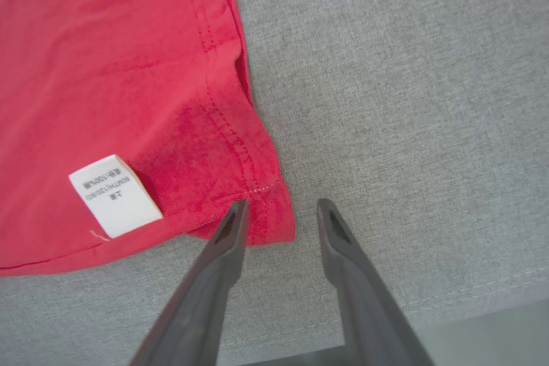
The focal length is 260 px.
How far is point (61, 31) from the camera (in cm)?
12.6
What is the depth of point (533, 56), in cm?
10.6
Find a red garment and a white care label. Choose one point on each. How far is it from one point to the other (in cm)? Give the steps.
Red garment: at (98, 71), depth ~ 12.5 cm
White care label: at (108, 185), depth ~ 10.3 cm
Gap across the image ~ 5.9 cm
Depth gap = 12.5 - 10.3 = 2.2 cm
Distance = sqrt(gap across the image**2 + depth gap**2) = sqrt(5.9**2 + 2.2**2) = 6.3 cm
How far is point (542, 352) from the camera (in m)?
0.117
